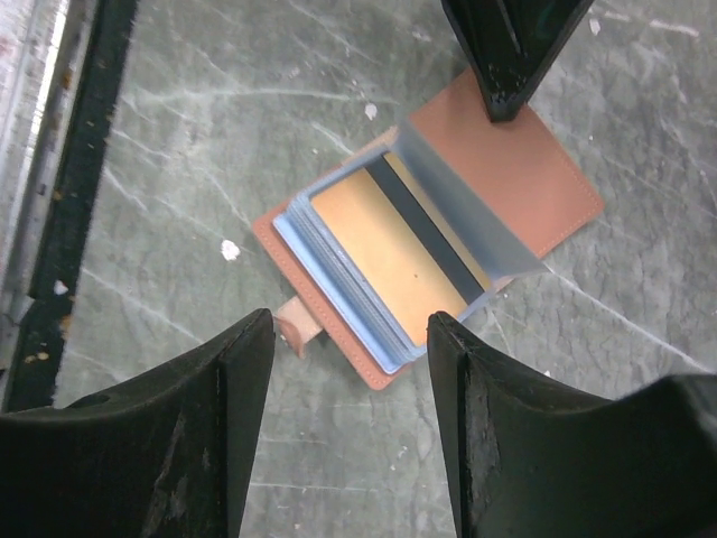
<question>How far apart are the surface at (47, 497) and the surface at (601, 295) in real space, point to point? Measure in inches.</question>
<answer>10.0 inches</answer>
<question>Distance of the surface at (130, 246) relative to the surface at (11, 189)? Measure in inches.</question>
<answer>2.6 inches</answer>
<question>Which sits in front relative to the camera, the surface at (529, 488) or the surface at (601, 295)?</question>
<answer>the surface at (529, 488)</answer>
<question>Which is nearest the camera out of the surface at (143, 474) and the surface at (93, 118)?</question>
<answer>the surface at (143, 474)</answer>
<question>Is it the surface at (11, 189) or the surface at (47, 497) that's farther from the camera?</question>
<answer>the surface at (11, 189)</answer>
<question>I'm wondering how far the surface at (529, 488) is from the surface at (143, 474). Measure in inches.</question>
<answer>2.2 inches</answer>
